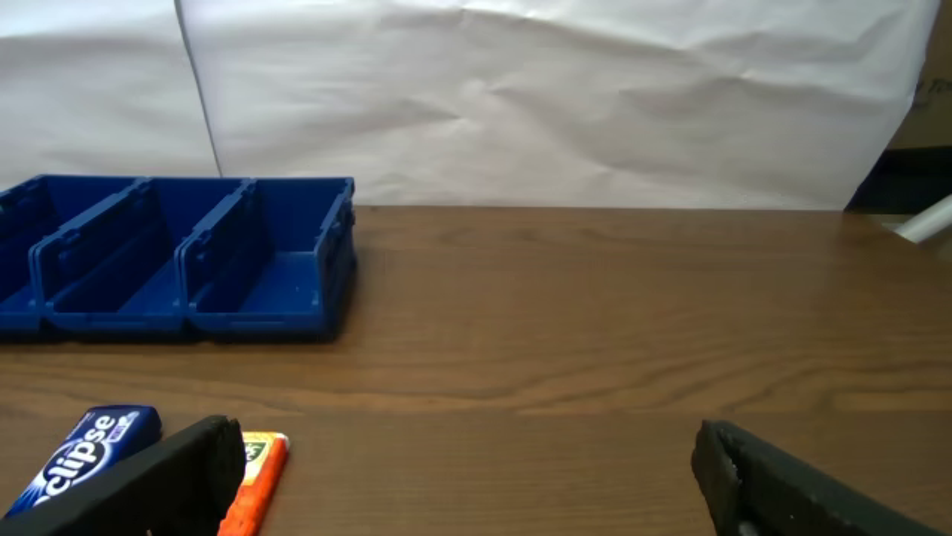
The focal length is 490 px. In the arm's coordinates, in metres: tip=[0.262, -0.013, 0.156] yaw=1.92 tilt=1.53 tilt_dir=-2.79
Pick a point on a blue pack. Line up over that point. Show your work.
Blue pack: at (116, 429)
Going straight down, the gripper lands: below the picture
Gap right in the picture ≈ -0.201 m
Gap up in the picture ≈ 0.115 m
Picture right, in the arm's axes = (cos(yaw), sin(yaw)) = (cos(1.92), sin(1.92)) = (-0.342, 0.940)
Picture up, in the arm's axes = (-sin(yaw), cos(yaw)) = (-0.940, -0.342)
Move = gap right × picture right + gap up × picture up = -0.201 × (-0.342, 0.940) + 0.115 × (-0.940, -0.342) = (-0.039, -0.228) m
Goal = tip + move = (0.262, -0.013) + (-0.039, -0.228) = (0.223, -0.241) m
Length of the move = √((-0.039)² + (-0.228)²) = 0.231 m
Lined up already (within 0.02 m)? 0.231 ≥ 0.02, so no
